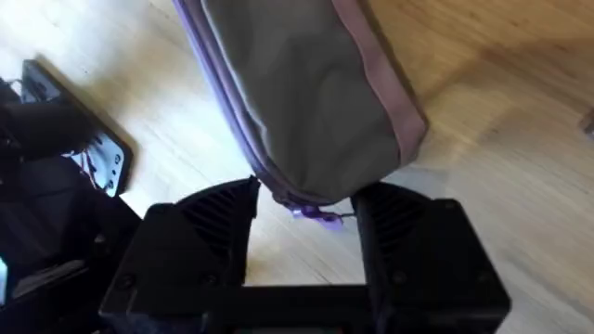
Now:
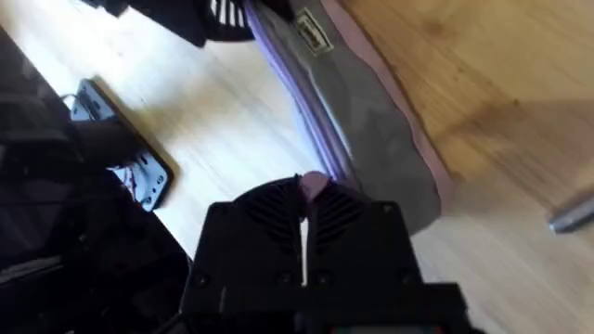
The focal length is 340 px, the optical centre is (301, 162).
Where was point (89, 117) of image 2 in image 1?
[36, 100]
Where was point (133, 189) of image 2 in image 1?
[92, 174]
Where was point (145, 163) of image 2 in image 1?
[99, 143]
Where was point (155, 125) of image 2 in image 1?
[103, 98]
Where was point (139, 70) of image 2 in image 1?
[77, 37]
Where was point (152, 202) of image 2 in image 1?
[115, 186]
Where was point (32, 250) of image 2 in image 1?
[48, 257]
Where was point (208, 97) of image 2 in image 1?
[151, 54]
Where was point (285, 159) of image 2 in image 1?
hidden
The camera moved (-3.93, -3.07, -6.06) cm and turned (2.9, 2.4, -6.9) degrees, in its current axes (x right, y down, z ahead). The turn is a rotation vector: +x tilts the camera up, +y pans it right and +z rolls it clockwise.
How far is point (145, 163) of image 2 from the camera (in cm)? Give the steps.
Same point in image 1: (99, 143)
Lens distortion: small
With the camera's turn undone = (99, 143) rotated by (-2.9, -2.4, 6.9) degrees = (83, 134)
Disparity in x = 83 - 145 = -62 px
Pixels from centre = 83 - 301 = -218 px
Depth = (focal length × move right - pixels from centre × move ahead) / disparity = (340 × (-3.93) - (-218) × (-6.06)) / (-62) = (-1336.2 - 1321.08) / (-62) = -2657.28 / (-62) = 42.9 cm
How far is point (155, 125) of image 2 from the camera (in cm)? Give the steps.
Same point in image 1: (103, 98)
Lens distortion: small
With the camera's turn undone = (103, 98) rotated by (-2.9, -2.4, 6.9) degrees = (94, 90)
Disparity in x = 94 - 155 = -61 px
Pixels from centre = 94 - 301 = -207 px
Depth = (focal length × move right - pixels from centre × move ahead) / disparity = (340 × (-3.93) - (-207) × (-6.06)) / (-61) = (-1336.2 - 1254.42) / (-61) = -2590.62 / (-61) = 42.5 cm
